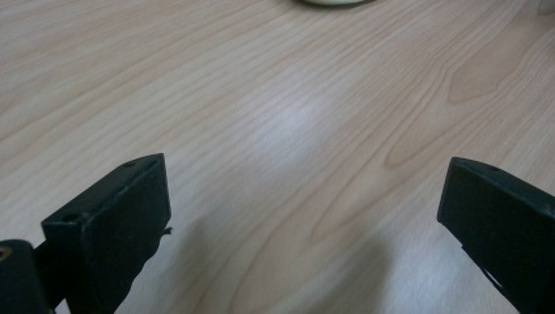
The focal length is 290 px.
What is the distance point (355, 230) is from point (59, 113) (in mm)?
142

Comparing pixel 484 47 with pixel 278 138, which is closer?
pixel 278 138

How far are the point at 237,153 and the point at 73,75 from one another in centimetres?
9.5

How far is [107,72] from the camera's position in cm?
14.5

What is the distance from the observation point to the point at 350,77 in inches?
6.13

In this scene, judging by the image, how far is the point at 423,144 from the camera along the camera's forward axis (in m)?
0.137

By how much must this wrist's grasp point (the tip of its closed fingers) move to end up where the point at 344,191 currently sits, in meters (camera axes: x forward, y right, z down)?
(0.008, 0.019, 0.007)

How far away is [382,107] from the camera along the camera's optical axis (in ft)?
0.481

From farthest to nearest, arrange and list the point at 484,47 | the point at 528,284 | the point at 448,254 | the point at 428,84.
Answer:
1. the point at 484,47
2. the point at 428,84
3. the point at 448,254
4. the point at 528,284

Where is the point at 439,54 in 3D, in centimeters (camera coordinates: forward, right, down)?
(17.1, 9.8, -6.3)

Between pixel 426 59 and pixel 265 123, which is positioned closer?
pixel 265 123

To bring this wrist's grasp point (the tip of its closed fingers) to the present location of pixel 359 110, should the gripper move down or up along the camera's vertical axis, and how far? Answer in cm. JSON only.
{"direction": "up", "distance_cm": 3.1}

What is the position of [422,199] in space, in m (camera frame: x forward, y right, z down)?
(0.123, 0.063, 0.018)

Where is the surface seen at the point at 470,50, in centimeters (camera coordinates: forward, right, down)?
(17.5, 12.0, -6.7)

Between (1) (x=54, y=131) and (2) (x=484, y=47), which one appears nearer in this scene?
(1) (x=54, y=131)

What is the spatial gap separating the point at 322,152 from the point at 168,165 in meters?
0.068

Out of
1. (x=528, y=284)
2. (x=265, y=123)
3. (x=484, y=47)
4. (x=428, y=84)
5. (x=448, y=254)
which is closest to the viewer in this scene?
(x=528, y=284)

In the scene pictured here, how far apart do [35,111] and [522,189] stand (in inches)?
7.23

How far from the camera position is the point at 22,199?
4.33 inches

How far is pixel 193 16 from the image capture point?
17.1 cm

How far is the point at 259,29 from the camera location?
6.67 inches

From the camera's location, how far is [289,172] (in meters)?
0.125

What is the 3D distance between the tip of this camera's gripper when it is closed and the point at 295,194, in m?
0.010

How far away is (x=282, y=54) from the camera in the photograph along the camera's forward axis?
161 mm

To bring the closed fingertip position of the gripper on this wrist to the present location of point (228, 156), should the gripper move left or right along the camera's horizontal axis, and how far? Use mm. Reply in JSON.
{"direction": "left", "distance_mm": 31}

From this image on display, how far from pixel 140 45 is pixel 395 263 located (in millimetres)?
166
